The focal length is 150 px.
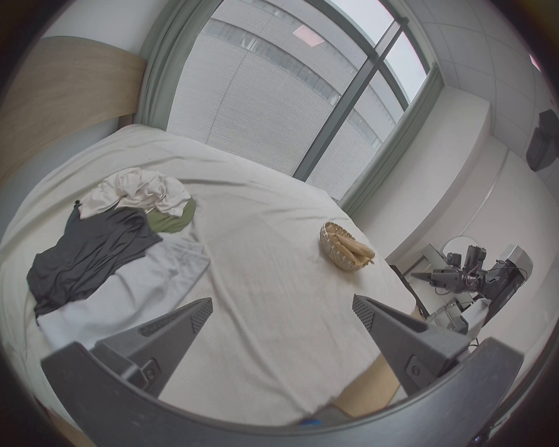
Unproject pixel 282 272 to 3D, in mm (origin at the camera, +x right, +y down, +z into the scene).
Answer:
(11, 152, 458)

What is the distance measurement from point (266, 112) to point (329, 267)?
1281mm

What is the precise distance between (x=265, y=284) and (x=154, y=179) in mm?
450

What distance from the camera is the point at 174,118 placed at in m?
0.873

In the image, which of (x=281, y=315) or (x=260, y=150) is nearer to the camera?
(x=281, y=315)

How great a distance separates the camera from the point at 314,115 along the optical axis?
124.0cm

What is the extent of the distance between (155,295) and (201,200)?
1.202 feet

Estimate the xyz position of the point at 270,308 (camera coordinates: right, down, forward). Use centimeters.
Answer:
(-2.1, 21.1, 34.5)

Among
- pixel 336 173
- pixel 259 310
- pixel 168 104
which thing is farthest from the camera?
pixel 336 173

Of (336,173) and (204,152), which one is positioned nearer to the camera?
(204,152)

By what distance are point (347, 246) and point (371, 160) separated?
1595 millimetres

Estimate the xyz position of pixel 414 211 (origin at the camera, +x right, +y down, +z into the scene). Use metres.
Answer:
(1.658, -0.147, 1.451)

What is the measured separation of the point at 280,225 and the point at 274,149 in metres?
1.002

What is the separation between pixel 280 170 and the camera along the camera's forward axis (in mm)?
1521

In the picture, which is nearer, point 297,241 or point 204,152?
point 297,241

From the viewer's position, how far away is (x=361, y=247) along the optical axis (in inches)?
22.31

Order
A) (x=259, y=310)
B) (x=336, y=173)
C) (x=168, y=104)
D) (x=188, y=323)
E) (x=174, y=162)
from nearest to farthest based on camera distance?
(x=188, y=323), (x=259, y=310), (x=174, y=162), (x=168, y=104), (x=336, y=173)

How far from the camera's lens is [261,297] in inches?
14.04

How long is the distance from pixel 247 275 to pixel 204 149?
925 mm

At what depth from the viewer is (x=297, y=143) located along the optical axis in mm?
1386

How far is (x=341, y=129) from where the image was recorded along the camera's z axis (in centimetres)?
128.8

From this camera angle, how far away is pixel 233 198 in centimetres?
61.7

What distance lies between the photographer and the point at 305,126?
1.290 meters
